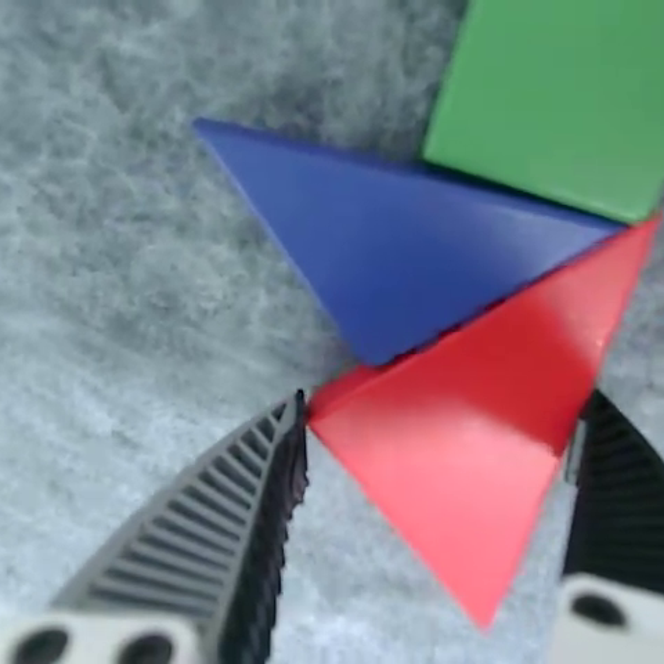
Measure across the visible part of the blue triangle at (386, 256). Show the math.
Physical span ≈ 3.4 cm
Opposite edges: (357, 356), (413, 165)
Span in pixels = √((413 - 357)² + (356 - 165)²) = 199 px
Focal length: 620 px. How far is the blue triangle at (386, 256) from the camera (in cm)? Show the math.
Depth = focal length · physical span / span in pixels = 620 · 3.4 / 199 = 10.6 cm
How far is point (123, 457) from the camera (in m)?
0.13
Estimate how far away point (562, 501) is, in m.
0.14
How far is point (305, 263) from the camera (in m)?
0.10
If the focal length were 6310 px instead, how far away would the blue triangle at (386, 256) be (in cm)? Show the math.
Depth = focal length · physical span / span in pixels = 6310 · 3.4 / 199 = 107.8 cm
